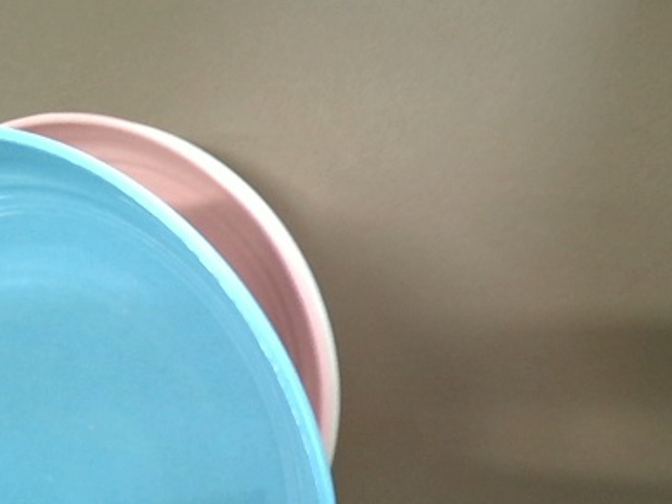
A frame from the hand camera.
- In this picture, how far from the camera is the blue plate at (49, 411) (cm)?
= 19.6
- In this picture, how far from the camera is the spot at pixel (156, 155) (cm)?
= 24.6
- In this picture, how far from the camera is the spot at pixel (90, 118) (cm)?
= 25.0
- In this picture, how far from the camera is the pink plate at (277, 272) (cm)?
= 23.9
